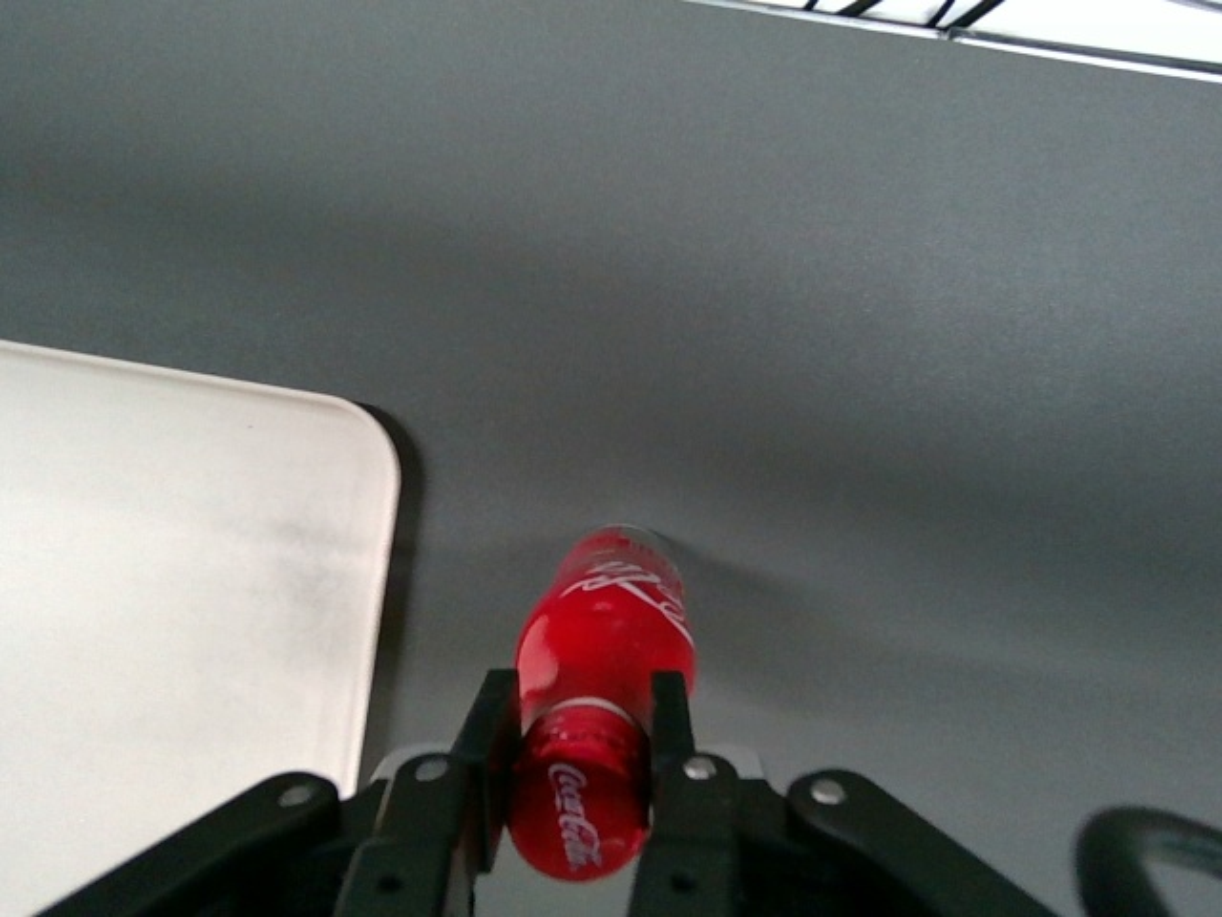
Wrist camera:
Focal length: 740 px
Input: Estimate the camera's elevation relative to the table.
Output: It's 310 mm up.
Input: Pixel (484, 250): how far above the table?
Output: Its height is 0 mm.
